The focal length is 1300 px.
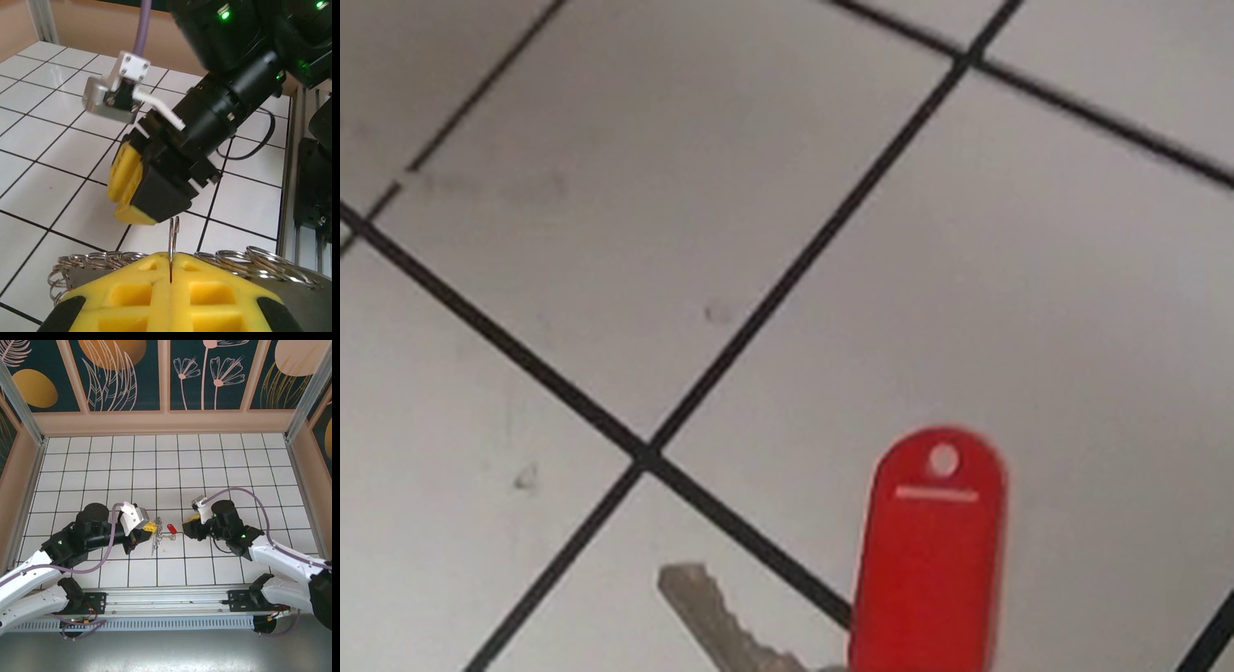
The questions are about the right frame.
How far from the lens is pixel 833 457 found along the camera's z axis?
22.9 centimetres

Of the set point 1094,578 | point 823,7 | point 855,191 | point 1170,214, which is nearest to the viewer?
point 1094,578

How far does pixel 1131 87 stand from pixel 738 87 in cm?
8.2

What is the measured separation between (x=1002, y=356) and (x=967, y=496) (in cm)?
2.7

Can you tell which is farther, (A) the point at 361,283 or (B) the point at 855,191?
(A) the point at 361,283

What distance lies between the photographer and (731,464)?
23.5 centimetres

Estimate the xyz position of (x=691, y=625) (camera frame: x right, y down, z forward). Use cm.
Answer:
(-1.6, 5.0, 22.4)

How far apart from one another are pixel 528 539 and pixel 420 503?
0.089 feet

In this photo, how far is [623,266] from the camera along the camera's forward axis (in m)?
0.26

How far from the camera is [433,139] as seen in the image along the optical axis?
298 millimetres

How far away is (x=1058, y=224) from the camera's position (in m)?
0.23

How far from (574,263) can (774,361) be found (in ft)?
0.17

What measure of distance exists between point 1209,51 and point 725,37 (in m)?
0.10

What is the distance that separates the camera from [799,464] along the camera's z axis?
0.23 m

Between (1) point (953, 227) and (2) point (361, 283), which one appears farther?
(2) point (361, 283)

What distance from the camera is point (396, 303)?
0.919 feet

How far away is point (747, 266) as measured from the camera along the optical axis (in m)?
0.25

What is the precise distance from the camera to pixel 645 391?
0.814 feet

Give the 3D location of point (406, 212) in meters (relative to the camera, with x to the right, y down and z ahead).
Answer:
(-0.086, -0.028, 0.291)

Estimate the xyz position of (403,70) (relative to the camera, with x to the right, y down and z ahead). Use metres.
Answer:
(-0.093, -0.064, 0.312)

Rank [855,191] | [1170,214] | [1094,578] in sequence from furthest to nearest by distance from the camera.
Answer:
[855,191], [1170,214], [1094,578]

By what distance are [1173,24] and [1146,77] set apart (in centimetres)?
1.2
